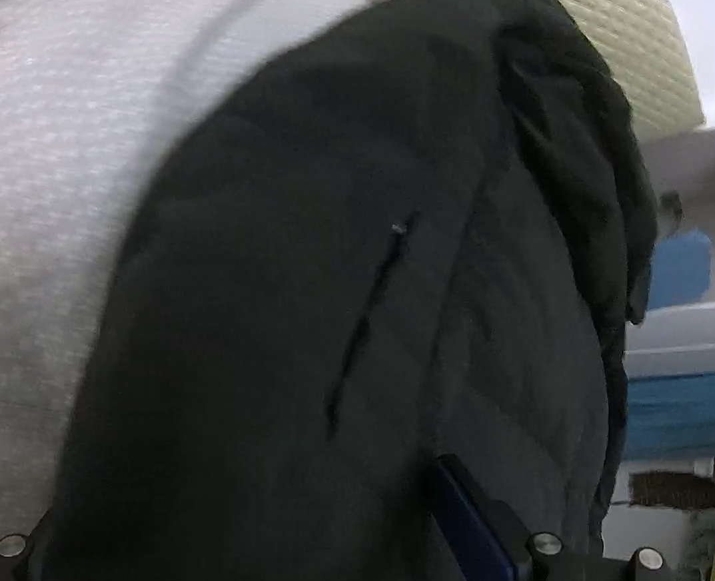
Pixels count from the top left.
**Please tell me the depth of the surface at <98, 379> as seen from the camera. Use inches.**
3.0 inches

**Please tell me the depth of the surface at <290, 479> as seen from the camera. Use inches.**
3.3 inches

**Please tell me the depth of the surface at <513, 398> as seen from the camera. Use inches.**
6.6 inches

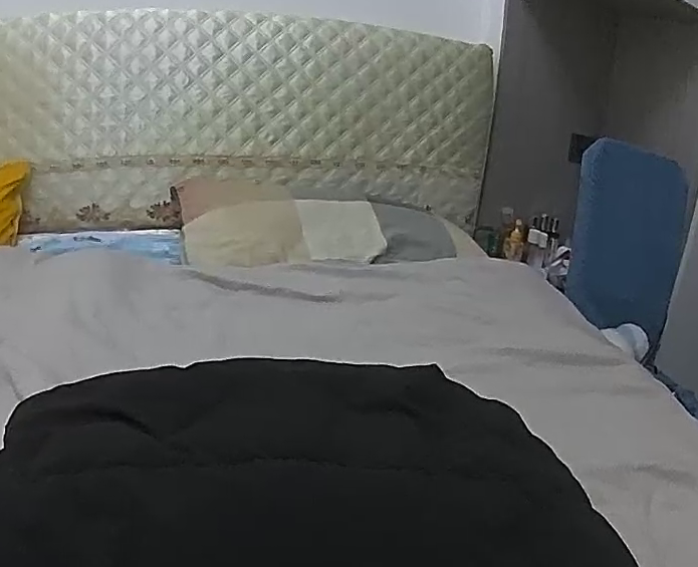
**Please tell me the depth of the quilted headboard at <140, 108> as seen from the camera. Use inches.**
51.8 inches

**Please tell me the depth of the black padded jacket at <270, 541> as seen from the camera. Use inches.**
12.9 inches

**Please tell me the depth of the beige pillow at <290, 231> as seen from the camera. Use inches.**
48.6 inches

